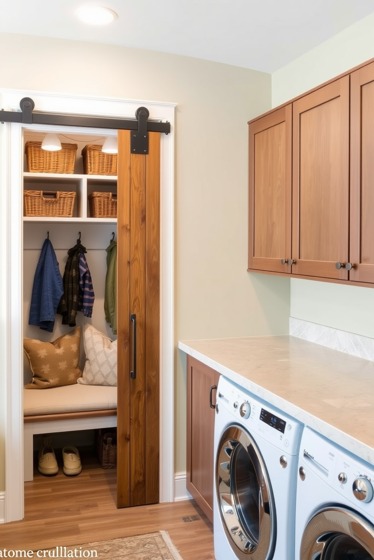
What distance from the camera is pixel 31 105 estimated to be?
265 centimetres

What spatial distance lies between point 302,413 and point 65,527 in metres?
1.66

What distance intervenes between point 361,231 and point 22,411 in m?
1.95

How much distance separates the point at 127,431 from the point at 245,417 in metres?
1.05

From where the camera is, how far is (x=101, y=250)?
402cm

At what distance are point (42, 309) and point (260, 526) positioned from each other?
234cm

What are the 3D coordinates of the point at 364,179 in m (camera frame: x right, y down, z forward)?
(0.72, -0.41, 2.09)

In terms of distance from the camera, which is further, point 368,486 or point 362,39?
point 362,39

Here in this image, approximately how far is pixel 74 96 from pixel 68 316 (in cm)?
167

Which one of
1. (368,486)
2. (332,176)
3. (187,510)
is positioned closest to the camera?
(368,486)

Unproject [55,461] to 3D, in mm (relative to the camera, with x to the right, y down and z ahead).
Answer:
(-872, 1204, 3420)

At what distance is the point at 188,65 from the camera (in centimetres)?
297

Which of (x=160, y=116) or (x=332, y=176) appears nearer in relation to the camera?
(x=332, y=176)

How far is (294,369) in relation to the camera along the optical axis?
2303 mm

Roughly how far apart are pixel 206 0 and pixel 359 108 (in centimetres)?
84

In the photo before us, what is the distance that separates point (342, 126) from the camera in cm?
220

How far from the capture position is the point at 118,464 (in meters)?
2.90

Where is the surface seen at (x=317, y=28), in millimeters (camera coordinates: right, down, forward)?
(638, -1232, 2531)

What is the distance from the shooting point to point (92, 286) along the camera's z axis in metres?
3.89

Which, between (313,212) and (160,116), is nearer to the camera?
(313,212)

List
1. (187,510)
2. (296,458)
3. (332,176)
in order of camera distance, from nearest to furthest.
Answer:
(296,458) → (332,176) → (187,510)

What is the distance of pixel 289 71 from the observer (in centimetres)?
300

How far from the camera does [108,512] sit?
113 inches
